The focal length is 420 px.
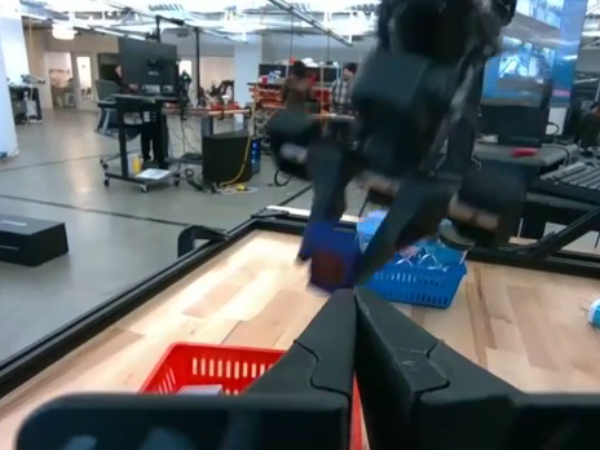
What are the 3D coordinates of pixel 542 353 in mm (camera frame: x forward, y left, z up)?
(447, -268, -142)

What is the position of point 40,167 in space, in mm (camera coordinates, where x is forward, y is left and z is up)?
(5002, 3040, 674)

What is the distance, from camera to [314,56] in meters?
5.046

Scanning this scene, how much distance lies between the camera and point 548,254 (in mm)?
683

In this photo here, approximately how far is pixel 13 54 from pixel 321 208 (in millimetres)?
6385

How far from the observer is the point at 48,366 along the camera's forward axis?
0.398 meters

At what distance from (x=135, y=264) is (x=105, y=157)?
2.989m

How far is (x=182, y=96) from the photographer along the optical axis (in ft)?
13.529

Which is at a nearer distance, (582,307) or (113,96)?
(582,307)

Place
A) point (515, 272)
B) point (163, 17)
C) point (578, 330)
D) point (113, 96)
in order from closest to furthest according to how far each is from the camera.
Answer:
point (578, 330) → point (515, 272) → point (113, 96) → point (163, 17)

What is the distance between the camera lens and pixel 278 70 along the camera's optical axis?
500.7 centimetres

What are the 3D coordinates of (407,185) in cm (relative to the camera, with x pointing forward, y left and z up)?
(27.3, -7.1, 2.6)

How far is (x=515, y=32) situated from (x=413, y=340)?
4.085 feet

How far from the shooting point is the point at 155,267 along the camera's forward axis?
2.629 meters

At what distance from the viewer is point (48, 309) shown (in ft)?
6.831

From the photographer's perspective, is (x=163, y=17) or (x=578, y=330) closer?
(x=578, y=330)

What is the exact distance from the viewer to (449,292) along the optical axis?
523 mm

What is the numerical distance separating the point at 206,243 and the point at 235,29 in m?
5.018

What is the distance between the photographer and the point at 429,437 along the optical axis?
0.054m

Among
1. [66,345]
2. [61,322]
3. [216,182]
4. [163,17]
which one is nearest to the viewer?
[66,345]

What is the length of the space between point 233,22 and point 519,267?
5158 mm

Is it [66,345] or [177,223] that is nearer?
[66,345]

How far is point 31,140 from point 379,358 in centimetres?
678.6
